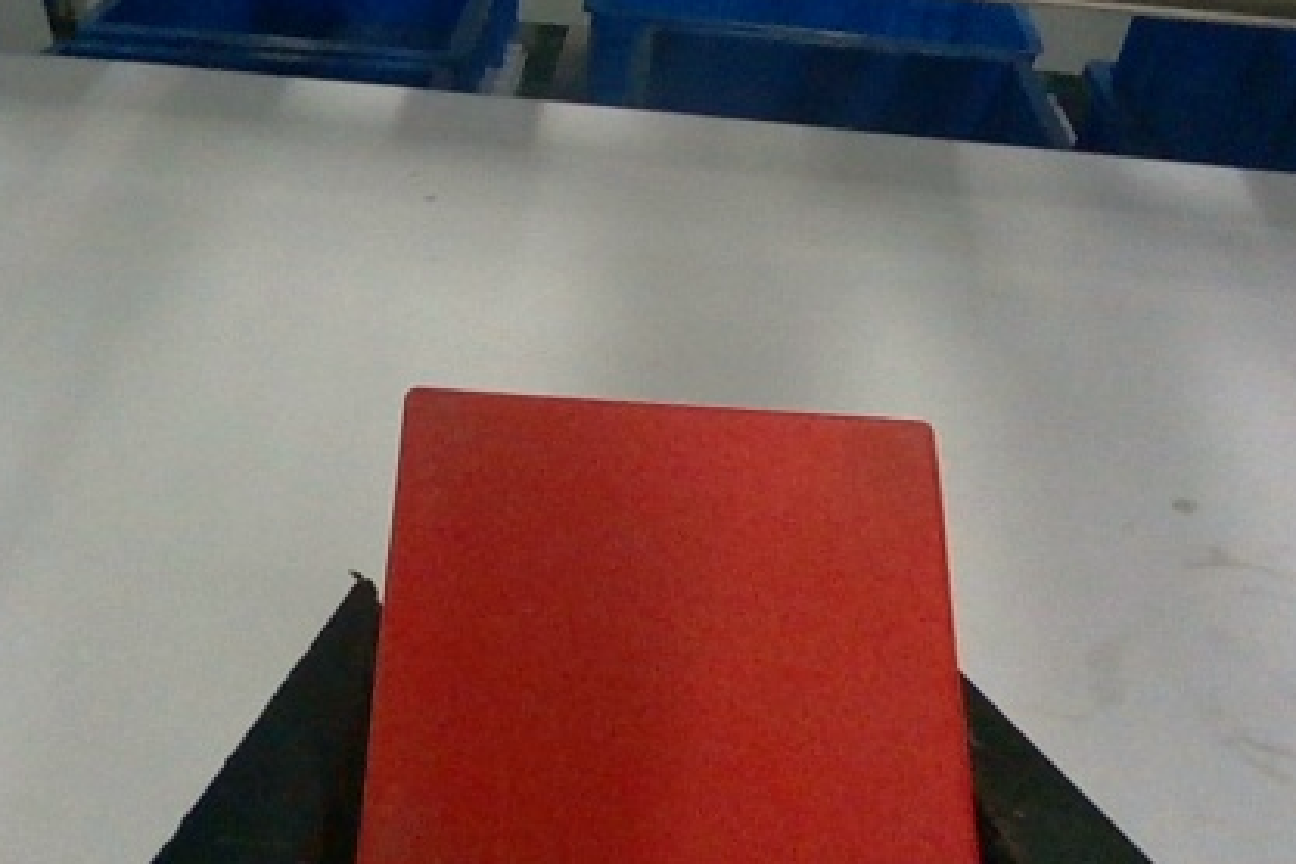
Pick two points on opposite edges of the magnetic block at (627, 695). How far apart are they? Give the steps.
Real span: about 3.5 cm
Endpoints: (376, 678), (965, 719)
Span in the image = sqrt((965 - 376)^2 + (719 - 678)^2) = 590 px
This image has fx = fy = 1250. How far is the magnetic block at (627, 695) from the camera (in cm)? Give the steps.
Depth = focal length * real span / span in the image = 1250 * 3.5 / 590 = 7.4 cm
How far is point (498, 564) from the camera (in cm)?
7.8
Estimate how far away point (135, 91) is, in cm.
50.7
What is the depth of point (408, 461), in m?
0.081
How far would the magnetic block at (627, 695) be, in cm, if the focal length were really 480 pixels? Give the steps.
Depth = focal length * real span / span in the image = 480 * 3.5 / 590 = 2.8 cm
